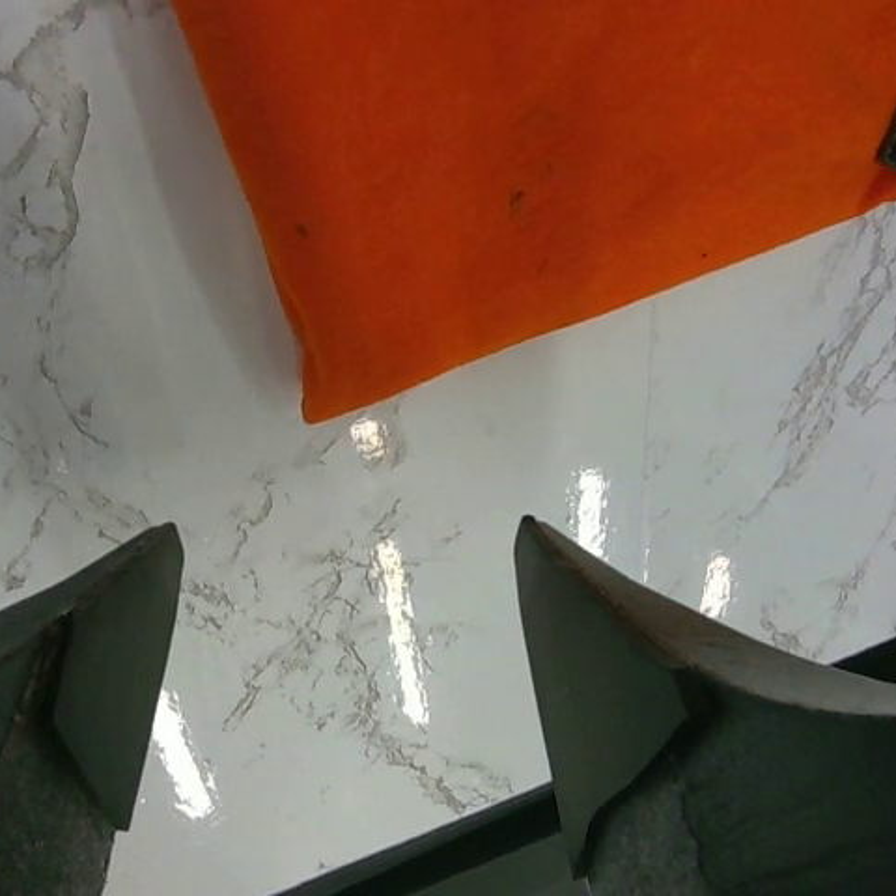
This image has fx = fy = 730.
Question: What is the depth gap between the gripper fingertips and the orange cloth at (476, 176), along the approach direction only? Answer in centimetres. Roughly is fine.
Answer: 5 cm

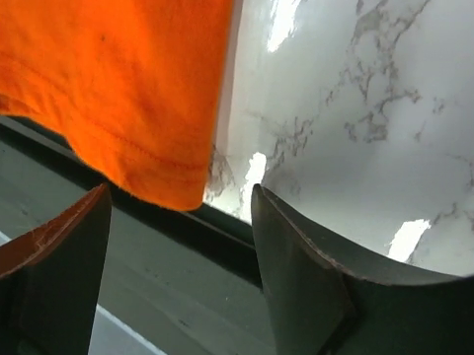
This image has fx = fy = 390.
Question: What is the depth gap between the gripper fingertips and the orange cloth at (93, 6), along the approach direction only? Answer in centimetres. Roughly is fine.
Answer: 5 cm

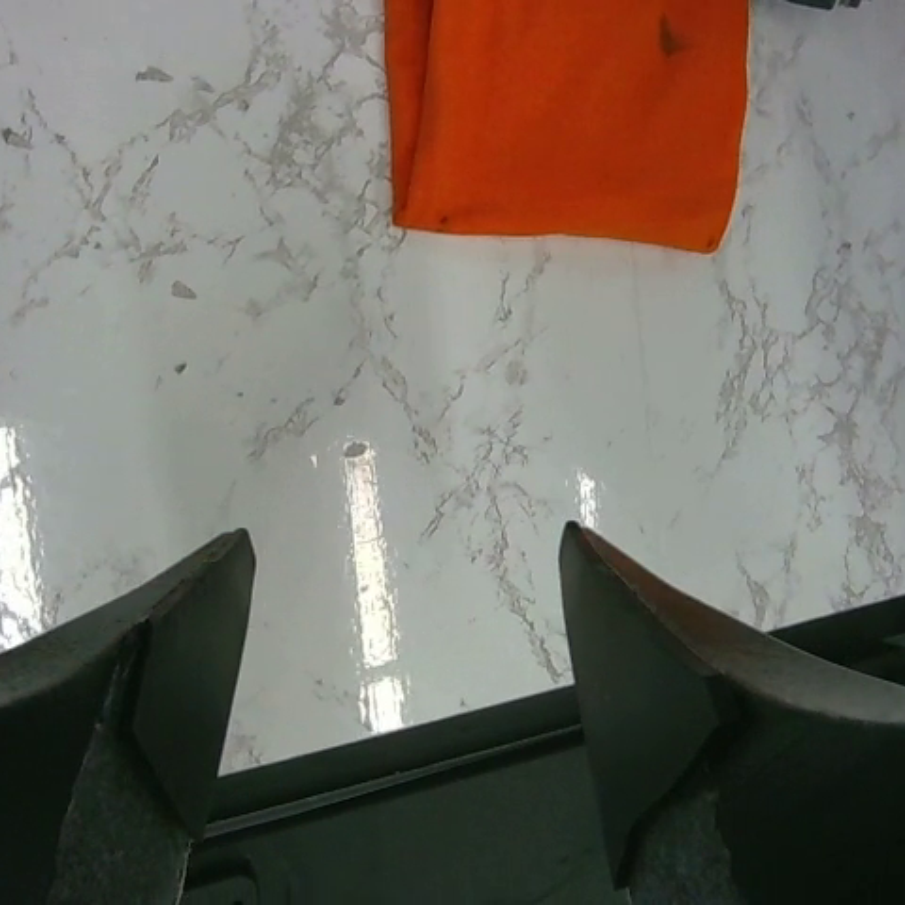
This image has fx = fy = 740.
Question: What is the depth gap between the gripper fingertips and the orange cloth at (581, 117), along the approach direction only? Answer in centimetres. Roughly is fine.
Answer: 29 cm

